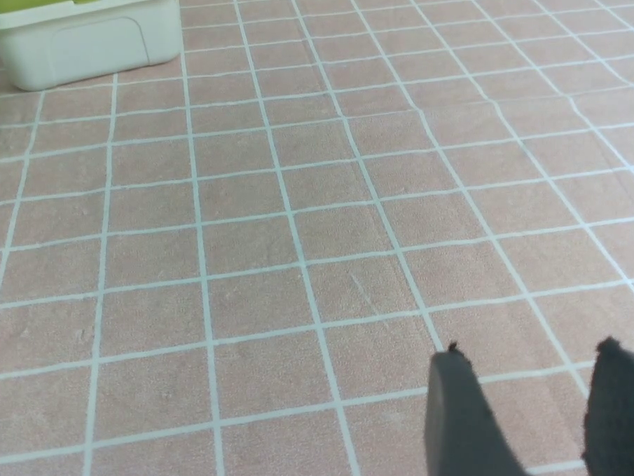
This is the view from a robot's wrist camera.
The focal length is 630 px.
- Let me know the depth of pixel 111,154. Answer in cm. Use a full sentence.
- The estimated depth of pixel 111,154 from the camera is 39.0 centimetres.
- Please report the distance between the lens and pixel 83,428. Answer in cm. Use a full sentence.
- By my estimate, pixel 83,428 is 24.8 centimetres from the camera.
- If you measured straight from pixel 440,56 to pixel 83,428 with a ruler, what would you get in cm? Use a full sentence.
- Pixel 440,56 and pixel 83,428 are 34.9 centimetres apart.
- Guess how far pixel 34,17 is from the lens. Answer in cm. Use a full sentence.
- Along the camera's viewing axis, pixel 34,17 is 41.0 centimetres out.
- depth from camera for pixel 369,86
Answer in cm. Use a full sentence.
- The depth of pixel 369,86 is 43.4 centimetres.
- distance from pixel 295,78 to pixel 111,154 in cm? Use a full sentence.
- distance from pixel 295,78 to pixel 111,154 is roughly 14.0 centimetres
